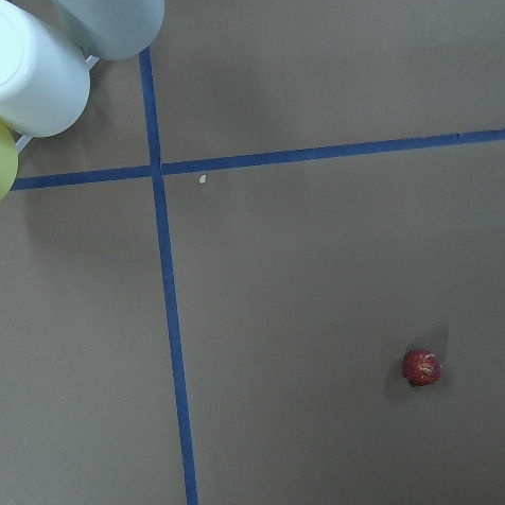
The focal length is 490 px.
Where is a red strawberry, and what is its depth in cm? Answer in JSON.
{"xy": [421, 367], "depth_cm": 40.2}
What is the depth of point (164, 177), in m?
0.426
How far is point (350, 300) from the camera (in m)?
0.431
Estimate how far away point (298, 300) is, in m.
0.430
